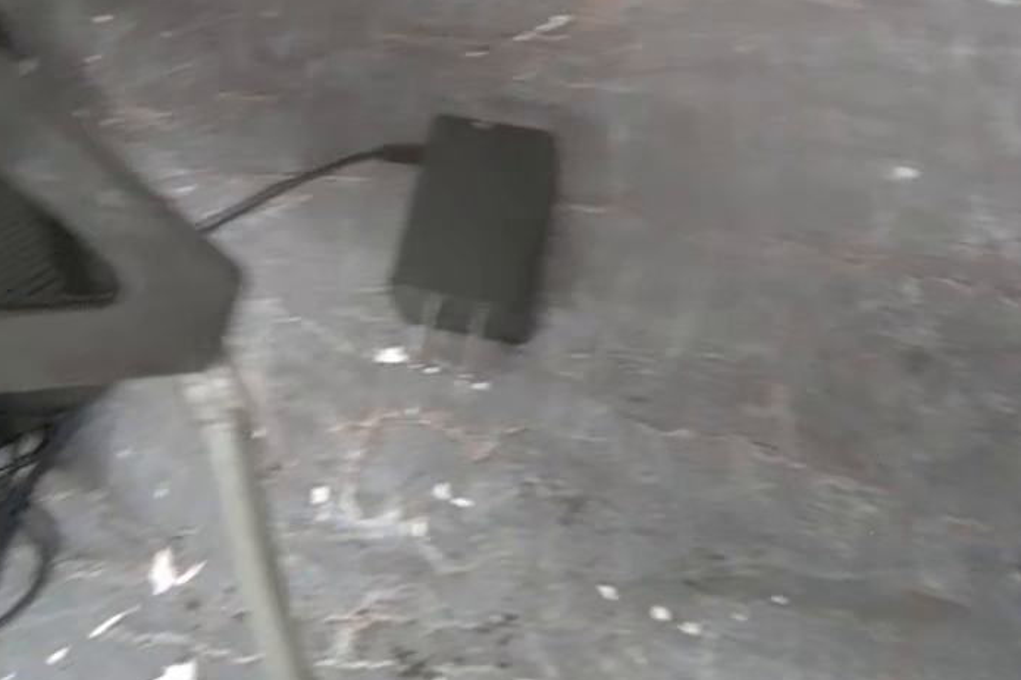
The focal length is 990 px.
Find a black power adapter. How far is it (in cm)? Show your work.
Location: (475, 226)
Opposite edges: (405, 214), (553, 243)
Span in pixels = √((553 − 405)² + (243 − 214)²) = 151 px
True span ≈ 3.9 cm
Depth = focal length × true span ÷ span in pixels = 990 × 3.9 ÷ 151 = 25.6 cm
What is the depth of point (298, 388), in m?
0.267
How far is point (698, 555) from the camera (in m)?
0.244
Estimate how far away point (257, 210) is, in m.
0.289
